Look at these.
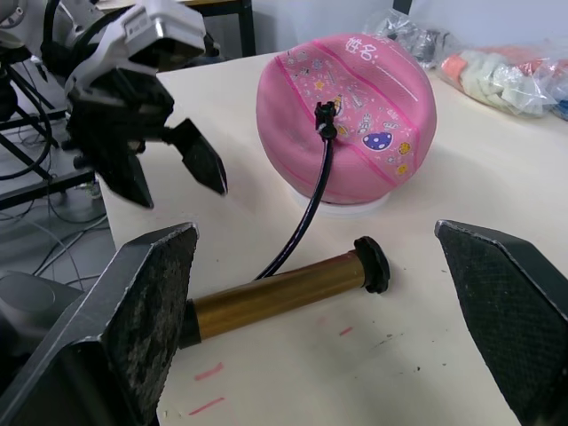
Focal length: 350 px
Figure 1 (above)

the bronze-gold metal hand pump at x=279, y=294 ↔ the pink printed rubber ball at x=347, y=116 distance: 161 mm
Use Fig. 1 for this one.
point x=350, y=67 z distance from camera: 309 mm
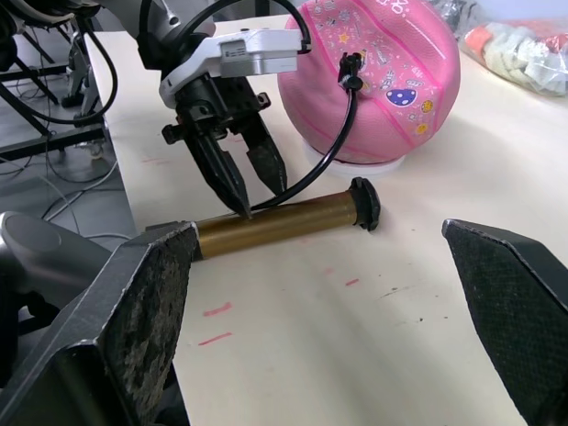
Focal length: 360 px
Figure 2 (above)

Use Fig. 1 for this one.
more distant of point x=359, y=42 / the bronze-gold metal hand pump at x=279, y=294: point x=359, y=42
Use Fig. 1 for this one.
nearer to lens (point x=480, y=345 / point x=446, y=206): point x=480, y=345
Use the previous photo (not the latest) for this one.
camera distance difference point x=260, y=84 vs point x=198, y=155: 55 mm
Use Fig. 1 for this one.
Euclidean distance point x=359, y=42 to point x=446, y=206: 184 mm
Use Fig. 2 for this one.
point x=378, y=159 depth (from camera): 331 mm
